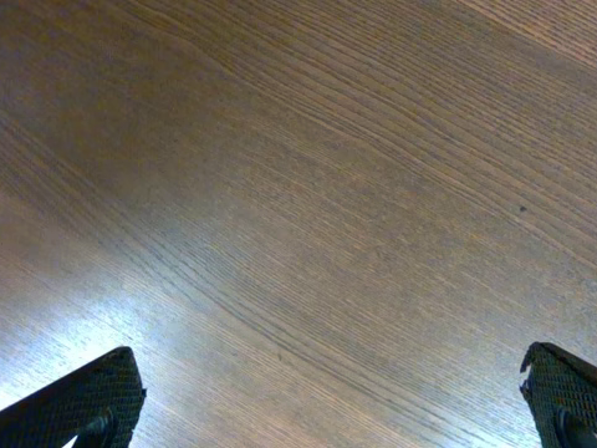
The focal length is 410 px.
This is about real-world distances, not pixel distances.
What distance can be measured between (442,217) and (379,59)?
0.11 metres

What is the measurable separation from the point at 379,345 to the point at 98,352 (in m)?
0.24

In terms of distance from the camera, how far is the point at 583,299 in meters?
0.25

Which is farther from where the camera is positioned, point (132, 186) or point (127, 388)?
point (132, 186)

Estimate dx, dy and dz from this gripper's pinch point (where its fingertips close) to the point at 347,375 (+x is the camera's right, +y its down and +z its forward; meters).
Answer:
(0.029, 0.080, 0.207)

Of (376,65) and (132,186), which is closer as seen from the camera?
(376,65)

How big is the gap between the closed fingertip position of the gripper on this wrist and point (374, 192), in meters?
0.19

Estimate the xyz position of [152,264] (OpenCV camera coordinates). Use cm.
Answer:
(-11.5, 3.2, 33.3)

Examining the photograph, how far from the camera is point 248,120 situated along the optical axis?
0.29 m

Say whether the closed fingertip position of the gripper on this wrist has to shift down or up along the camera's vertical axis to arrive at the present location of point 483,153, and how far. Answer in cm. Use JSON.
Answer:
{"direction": "up", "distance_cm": 7.9}

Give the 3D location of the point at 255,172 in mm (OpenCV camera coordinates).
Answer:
(-30, -37, 297)

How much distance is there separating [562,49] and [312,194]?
18.2cm

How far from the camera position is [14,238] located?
0.37 m

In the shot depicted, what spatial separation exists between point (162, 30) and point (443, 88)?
20.4cm

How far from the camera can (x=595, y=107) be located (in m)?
0.23

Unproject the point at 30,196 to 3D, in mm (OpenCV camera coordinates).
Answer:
(-221, -23, 355)

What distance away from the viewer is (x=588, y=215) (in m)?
0.24

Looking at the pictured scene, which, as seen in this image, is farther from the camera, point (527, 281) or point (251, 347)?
point (251, 347)

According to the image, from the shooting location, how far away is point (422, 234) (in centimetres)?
27.0

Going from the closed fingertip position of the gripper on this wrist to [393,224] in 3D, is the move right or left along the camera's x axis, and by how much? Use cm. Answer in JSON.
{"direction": "right", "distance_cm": 5.7}

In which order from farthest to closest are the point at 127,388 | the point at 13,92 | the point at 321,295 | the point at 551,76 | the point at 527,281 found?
the point at 13,92, the point at 321,295, the point at 527,281, the point at 551,76, the point at 127,388

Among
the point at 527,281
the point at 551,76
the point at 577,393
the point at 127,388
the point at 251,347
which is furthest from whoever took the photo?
the point at 251,347

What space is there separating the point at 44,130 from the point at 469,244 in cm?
33.9

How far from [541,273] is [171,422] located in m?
0.32

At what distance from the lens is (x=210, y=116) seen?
300 millimetres

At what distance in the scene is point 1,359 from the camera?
394 millimetres

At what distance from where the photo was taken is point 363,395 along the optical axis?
301mm
